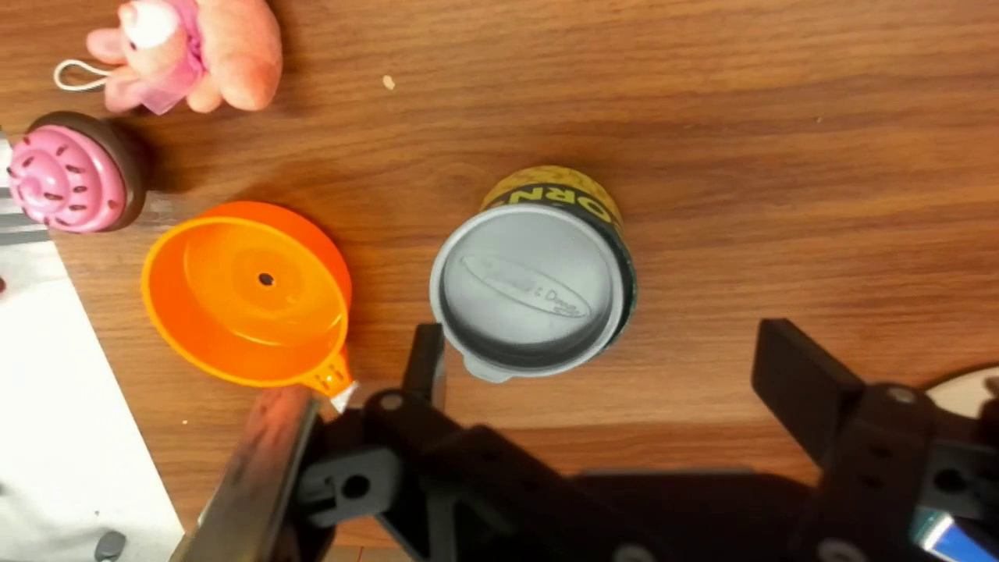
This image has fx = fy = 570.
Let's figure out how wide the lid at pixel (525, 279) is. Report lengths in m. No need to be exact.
About 0.06 m.

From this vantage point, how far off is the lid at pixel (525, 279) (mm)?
About 198 mm.

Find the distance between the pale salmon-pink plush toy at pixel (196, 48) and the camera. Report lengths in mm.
About 211 mm.

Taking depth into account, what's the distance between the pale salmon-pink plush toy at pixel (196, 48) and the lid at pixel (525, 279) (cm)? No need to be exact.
About 15 cm.

